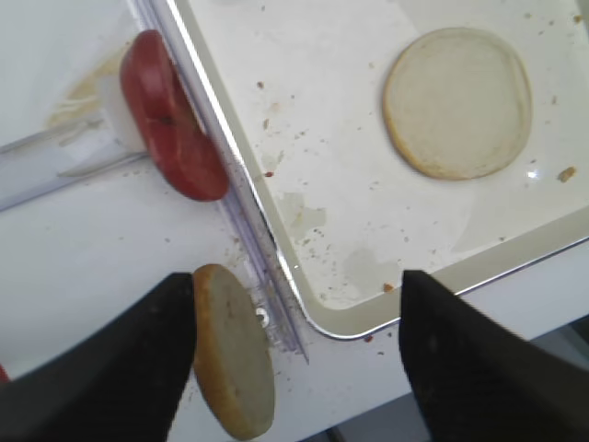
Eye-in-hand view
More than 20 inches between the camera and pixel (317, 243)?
Nope
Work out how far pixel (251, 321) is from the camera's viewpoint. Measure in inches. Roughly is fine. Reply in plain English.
Estimated at 10 inches.
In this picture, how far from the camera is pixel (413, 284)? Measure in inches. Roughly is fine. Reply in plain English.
The depth is 4 inches.
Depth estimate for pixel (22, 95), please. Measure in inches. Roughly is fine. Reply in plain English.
Its depth is about 10 inches.
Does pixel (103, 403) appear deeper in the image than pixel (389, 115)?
Nope
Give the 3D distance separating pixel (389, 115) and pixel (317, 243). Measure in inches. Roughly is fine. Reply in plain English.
Looks like 4 inches.
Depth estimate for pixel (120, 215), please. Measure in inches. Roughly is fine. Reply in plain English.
The camera is 11 inches from pixel (120, 215).
